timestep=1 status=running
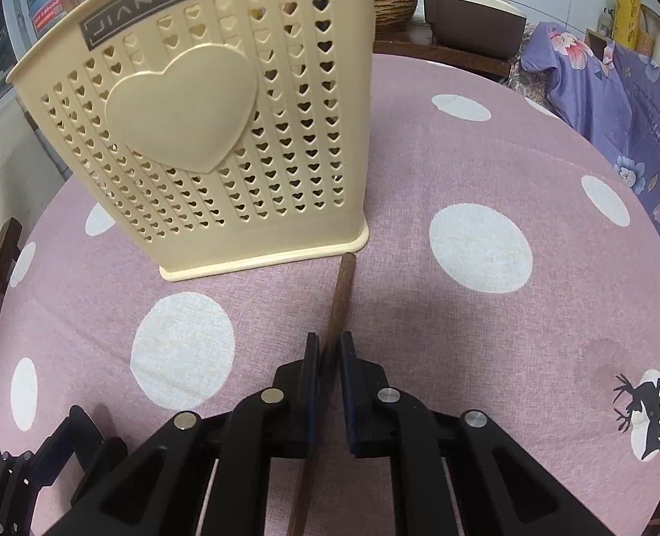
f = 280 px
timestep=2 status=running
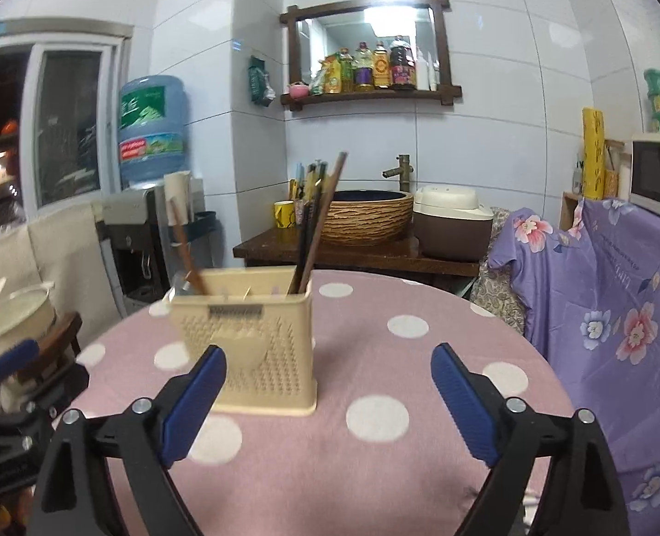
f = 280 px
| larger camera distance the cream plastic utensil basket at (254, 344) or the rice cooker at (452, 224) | The rice cooker |
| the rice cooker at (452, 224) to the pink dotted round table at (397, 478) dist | 60.8 cm |
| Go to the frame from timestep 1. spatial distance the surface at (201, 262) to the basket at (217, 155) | 7.7 cm |
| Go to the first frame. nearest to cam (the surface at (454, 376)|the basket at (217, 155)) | The basket at (217, 155) |
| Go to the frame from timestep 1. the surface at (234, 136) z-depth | 8.9 cm |
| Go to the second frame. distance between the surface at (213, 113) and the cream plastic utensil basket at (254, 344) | 93.9 cm |
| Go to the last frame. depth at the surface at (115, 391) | 29.5 cm |
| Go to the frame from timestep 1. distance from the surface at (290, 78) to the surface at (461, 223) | 13.5 cm |
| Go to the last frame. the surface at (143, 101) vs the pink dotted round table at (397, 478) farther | The surface at (143, 101) |
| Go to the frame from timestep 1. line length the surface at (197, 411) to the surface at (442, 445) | 11.1 cm |
